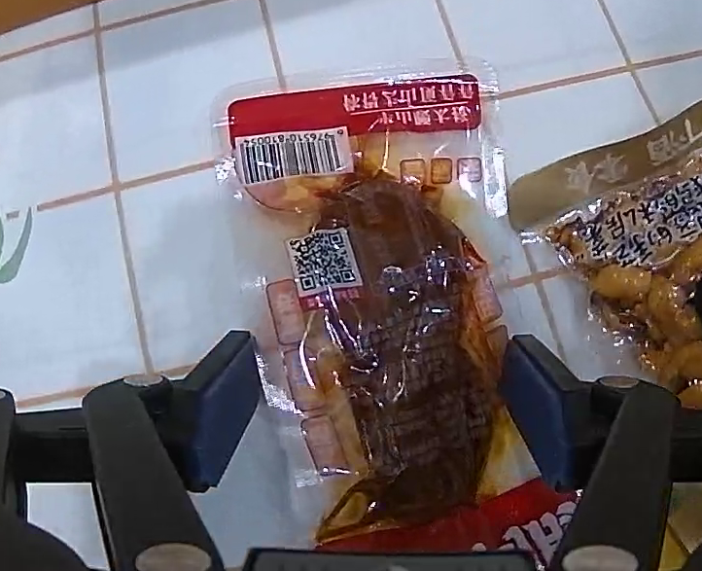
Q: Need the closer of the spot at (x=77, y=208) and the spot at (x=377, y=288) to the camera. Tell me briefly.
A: The spot at (x=377, y=288), I think.
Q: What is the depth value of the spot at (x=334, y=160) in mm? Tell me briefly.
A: Depth: 168 millimeters.
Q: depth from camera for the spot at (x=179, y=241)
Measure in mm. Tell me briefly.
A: The spot at (x=179, y=241) sits about 177 millimeters away.
